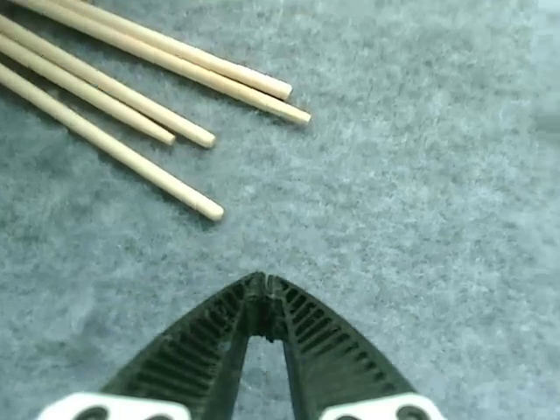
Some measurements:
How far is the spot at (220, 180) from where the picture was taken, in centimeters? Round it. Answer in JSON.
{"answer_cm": 15}

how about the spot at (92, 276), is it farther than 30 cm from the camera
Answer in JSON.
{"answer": false}

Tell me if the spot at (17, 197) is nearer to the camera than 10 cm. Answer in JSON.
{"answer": false}

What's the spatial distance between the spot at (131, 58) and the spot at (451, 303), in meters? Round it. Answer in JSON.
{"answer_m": 0.15}

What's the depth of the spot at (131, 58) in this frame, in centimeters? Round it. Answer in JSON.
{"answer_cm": 15}

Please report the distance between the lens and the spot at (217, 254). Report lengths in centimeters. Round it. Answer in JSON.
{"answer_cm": 14}

